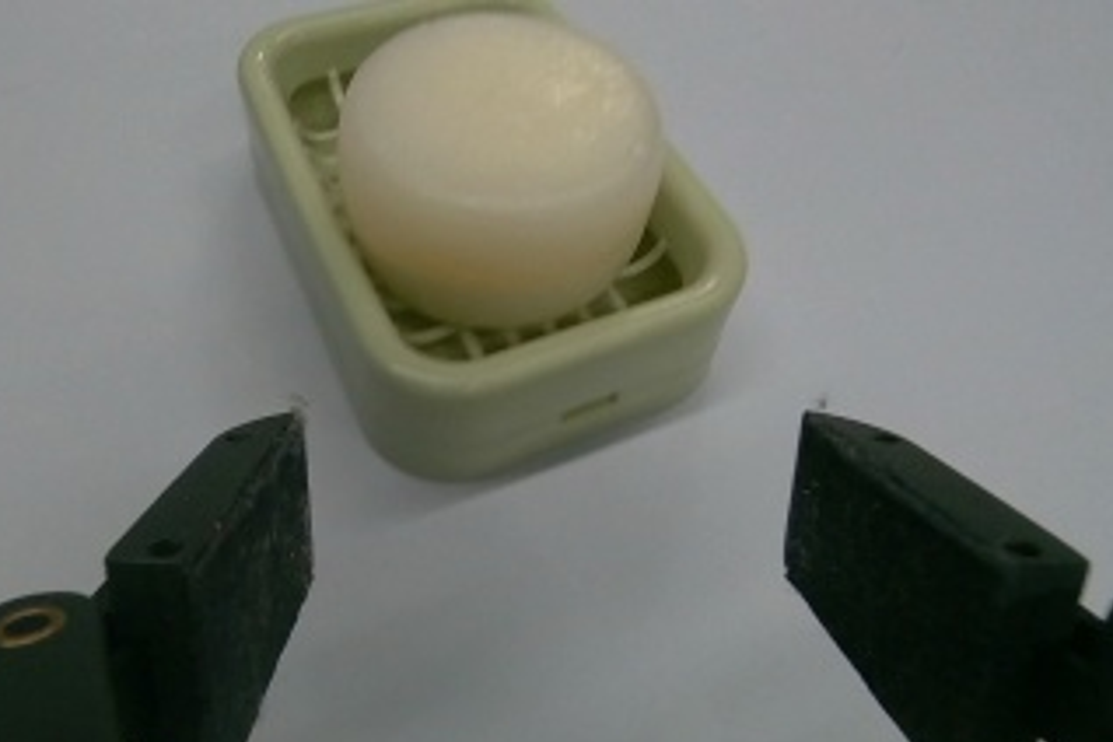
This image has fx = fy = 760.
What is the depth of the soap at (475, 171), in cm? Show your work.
True size ≈ 6.5 cm
Opposite edges: (334, 171), (659, 171)
Size in the image = 659 - 334 = 325 px
Distance from the camera = focal length × true size / size in the image = 760 × 6.5 / 325 = 15.2 cm
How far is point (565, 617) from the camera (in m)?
0.15
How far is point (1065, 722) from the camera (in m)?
0.07
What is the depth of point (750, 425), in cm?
17.4
